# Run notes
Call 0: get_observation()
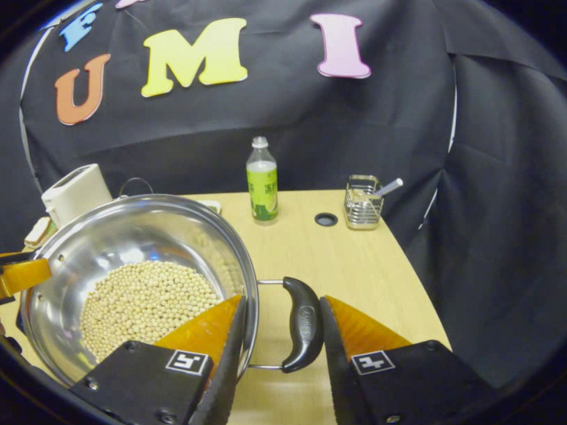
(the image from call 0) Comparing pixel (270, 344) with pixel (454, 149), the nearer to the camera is pixel (270, 344).
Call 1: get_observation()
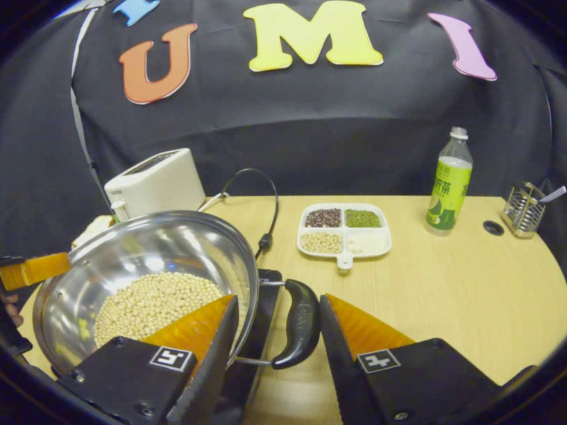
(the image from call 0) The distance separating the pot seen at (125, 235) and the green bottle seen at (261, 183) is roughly 282mm.
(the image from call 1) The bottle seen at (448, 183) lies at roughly 286mm from the camera.
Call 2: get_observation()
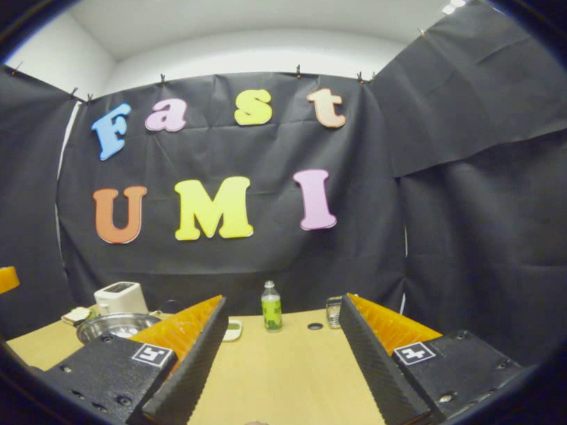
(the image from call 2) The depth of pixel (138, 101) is 906mm.
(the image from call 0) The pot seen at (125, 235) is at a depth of 244mm.
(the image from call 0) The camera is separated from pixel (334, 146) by 694mm.
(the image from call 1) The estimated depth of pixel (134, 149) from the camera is 579mm.
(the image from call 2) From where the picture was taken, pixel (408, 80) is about 832mm away.
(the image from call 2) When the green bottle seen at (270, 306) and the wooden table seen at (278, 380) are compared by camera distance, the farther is the green bottle.
